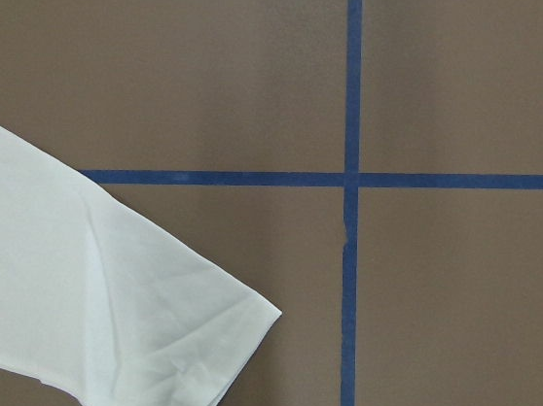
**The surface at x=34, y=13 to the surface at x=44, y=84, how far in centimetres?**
5.4

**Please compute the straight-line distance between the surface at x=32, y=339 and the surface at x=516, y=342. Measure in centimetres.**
34.0

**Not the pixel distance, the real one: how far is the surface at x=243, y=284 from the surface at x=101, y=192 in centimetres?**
12.1

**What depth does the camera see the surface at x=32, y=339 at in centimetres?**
32.7

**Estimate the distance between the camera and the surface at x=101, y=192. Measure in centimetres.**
32.6

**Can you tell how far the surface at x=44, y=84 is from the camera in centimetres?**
33.4

